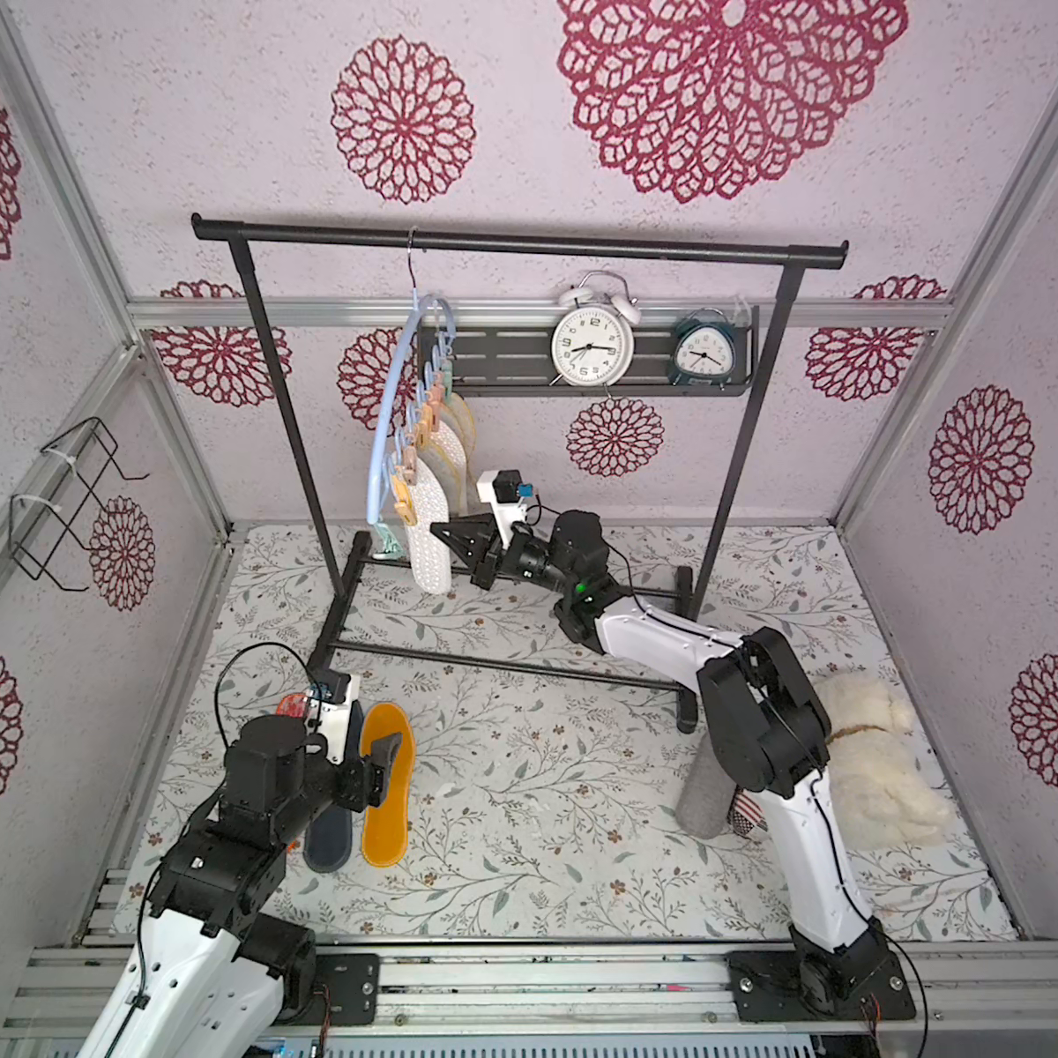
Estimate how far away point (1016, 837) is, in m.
0.872
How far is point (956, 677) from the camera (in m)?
0.978
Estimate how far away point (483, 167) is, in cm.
81.5
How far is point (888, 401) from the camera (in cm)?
108.2
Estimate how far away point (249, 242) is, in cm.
66.6
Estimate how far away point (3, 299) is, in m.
0.735
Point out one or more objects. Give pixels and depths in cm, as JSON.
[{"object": "small green alarm clock", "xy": [705, 353], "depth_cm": 91.5}, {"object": "white twin-bell alarm clock", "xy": [592, 340], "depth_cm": 89.3}]
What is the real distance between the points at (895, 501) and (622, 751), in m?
0.670
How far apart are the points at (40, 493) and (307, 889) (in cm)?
57.0
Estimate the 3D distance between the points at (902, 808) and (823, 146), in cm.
80.3
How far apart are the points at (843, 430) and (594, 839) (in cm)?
80.5
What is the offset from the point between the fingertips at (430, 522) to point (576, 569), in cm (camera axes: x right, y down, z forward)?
17.8, 6.3, -7.7
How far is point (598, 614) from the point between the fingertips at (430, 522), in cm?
24.9
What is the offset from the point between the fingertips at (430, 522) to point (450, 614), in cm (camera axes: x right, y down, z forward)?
0.4, 12.9, 26.3
